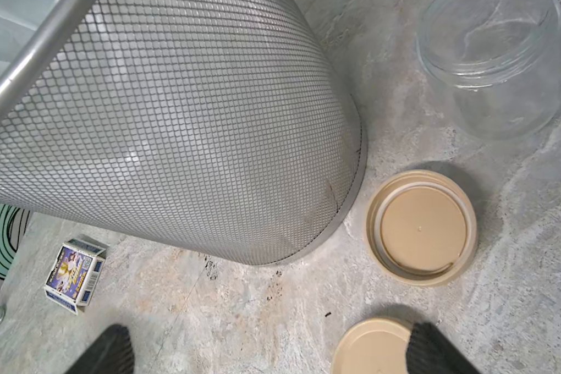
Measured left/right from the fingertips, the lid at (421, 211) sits 12 cm right.
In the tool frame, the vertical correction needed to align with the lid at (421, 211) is 10 cm down.
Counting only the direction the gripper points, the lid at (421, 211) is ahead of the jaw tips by 18 cm.
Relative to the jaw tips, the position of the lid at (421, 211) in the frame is higher.
